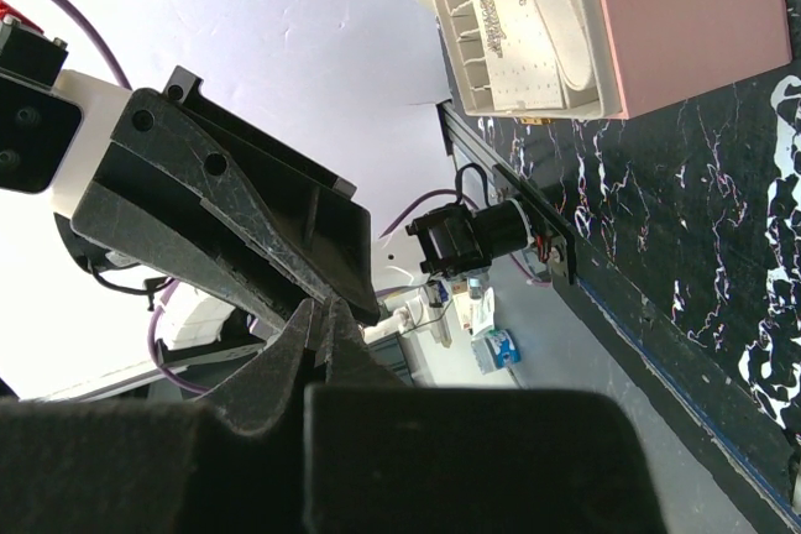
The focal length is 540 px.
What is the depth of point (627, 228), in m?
0.431
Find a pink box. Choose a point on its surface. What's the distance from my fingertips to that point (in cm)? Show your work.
Where the fingertips would meet: pixel (322, 306), depth: about 14.9 cm
Pink box: pixel (694, 5), depth: about 22.5 cm
Ahead = object depth - fingertip depth = 22.5 - 14.9 = 7.6 cm
Right of the fingertips: about 15.3 cm
Down from the fingertips: about -11.8 cm
Distance = sqrt(ahead^2 + right^2 + down^2) = sqrt(7.6^2 + 15.3^2 + (-11.8)^2) = 20.8 cm
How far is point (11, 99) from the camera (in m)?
0.191
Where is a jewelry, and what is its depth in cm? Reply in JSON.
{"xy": [493, 30], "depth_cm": 35.0}
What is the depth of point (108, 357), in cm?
105.3
